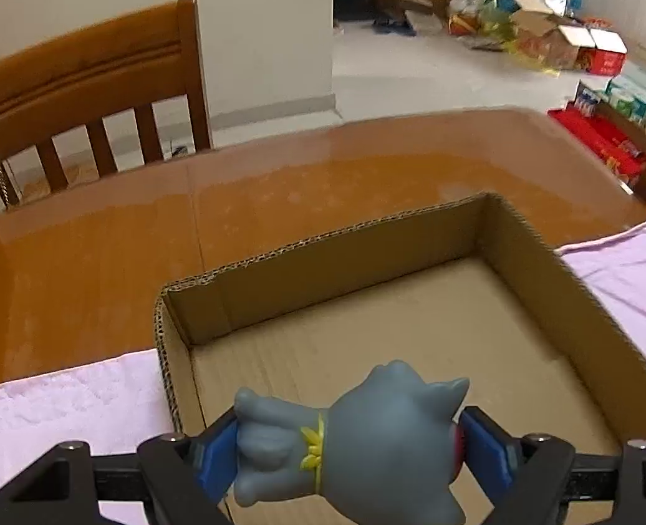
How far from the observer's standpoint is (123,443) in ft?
0.898

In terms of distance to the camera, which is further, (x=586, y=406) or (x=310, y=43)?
(x=310, y=43)

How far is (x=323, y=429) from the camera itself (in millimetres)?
128

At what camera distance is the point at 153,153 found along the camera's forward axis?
0.716 meters

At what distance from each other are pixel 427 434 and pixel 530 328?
0.750 ft

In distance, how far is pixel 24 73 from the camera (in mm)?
548

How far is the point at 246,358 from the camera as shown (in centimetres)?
30.9

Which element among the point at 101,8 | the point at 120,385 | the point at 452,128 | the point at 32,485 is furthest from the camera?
the point at 101,8

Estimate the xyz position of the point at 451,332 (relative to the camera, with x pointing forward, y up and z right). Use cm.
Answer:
(31.7, -4.9, 9.0)

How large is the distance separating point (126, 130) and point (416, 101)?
4.551 feet

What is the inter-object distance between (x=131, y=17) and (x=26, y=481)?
694mm

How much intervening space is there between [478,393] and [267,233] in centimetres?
22.8

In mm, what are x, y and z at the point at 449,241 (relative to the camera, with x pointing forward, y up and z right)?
(351, 17, 98)

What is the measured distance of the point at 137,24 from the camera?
589 millimetres

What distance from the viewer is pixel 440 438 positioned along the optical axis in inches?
4.82

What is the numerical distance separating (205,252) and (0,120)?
46.7cm

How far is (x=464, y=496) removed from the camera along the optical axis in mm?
233

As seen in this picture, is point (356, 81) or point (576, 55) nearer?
point (356, 81)

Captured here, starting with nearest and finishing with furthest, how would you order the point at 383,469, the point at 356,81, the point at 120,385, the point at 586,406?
the point at 383,469 → the point at 586,406 → the point at 120,385 → the point at 356,81

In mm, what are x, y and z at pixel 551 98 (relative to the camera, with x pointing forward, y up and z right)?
(2382, 998, 1315)

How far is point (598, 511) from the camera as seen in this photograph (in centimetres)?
21.5

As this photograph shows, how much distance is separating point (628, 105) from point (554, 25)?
1.424 m

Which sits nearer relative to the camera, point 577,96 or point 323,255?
point 323,255
